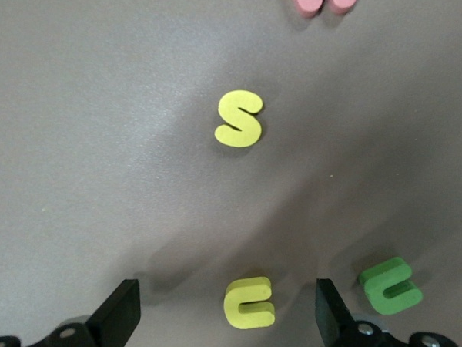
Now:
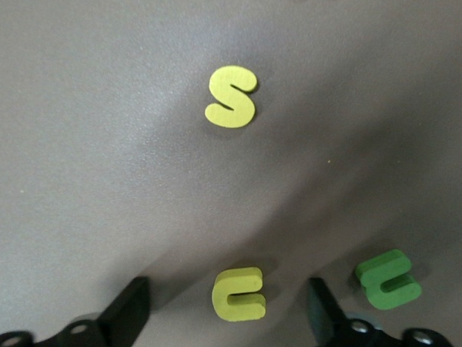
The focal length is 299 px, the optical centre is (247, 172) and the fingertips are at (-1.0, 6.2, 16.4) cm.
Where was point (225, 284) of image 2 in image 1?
[237, 294]
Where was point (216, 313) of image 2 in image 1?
[228, 321]
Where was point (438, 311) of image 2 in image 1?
[439, 316]
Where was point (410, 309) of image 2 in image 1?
[412, 314]
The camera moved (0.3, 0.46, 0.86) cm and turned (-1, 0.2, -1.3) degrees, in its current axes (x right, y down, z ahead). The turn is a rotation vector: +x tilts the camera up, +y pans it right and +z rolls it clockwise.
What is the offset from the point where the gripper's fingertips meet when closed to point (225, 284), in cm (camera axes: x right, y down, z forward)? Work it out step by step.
In image 1: (237, 294)
Lens distortion: small
With the camera's turn undone = (237, 294) rotated by (1, -0.2, 1.3) degrees = (233, 288)
Disparity in x = 233 - 225 = 8 px, too small to triangulate
Estimated depth: about 13.5 cm
Right of the camera = (x - centre x) * depth / focal length = (225 - 247) * 13.5 / 299 = -1.0 cm
Down from the camera = (y - centre y) * depth / focal length = (284 - 172) * 13.5 / 299 = 5.1 cm
Offset = (right, down, depth) - fingertips = (-1.0, 5.1, 13.5) - (-1.0, 6.2, 16.4) = (0.0, -1.1, -2.9) cm
Would the fingertips close on that exact spot? maybe
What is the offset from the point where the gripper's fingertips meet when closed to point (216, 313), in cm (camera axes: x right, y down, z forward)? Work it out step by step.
In image 1: (228, 321)
Lens distortion: small
With the camera's turn undone = (228, 321) rotated by (1, -0.2, 1.3) degrees = (224, 314)
Disparity in x = 224 - 216 = 8 px, too small to triangulate
Estimated depth: about 14.5 cm
Right of the camera = (x - centre x) * depth / focal length = (216 - 247) * 14.5 / 299 = -1.5 cm
Down from the camera = (y - centre y) * depth / focal length = (313 - 172) * 14.5 / 299 = 6.8 cm
Offset = (right, down, depth) - fingertips = (-1.5, 6.8, 14.5) - (-1.0, 6.2, 16.4) = (-0.5, 0.6, -1.9) cm
Would the fingertips close on that exact spot? yes
